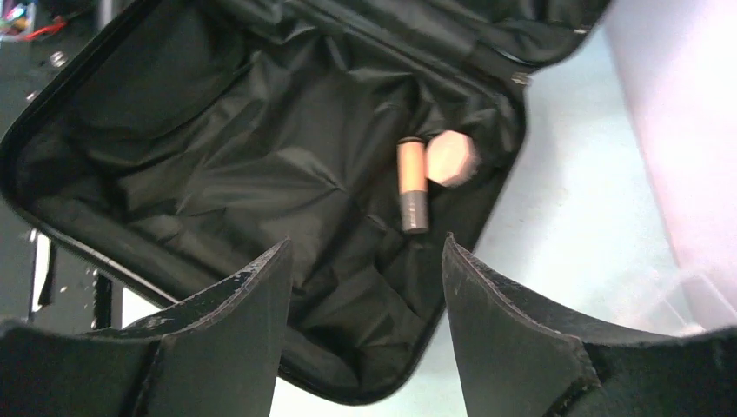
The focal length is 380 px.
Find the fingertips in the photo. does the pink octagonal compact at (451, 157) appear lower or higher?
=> Higher.
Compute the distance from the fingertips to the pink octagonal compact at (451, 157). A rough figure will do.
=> 316 mm.
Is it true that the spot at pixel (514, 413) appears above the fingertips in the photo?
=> No.
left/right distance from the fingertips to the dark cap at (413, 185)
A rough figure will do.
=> 51 mm to the right.
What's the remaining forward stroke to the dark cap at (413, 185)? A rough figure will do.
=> 220 mm.
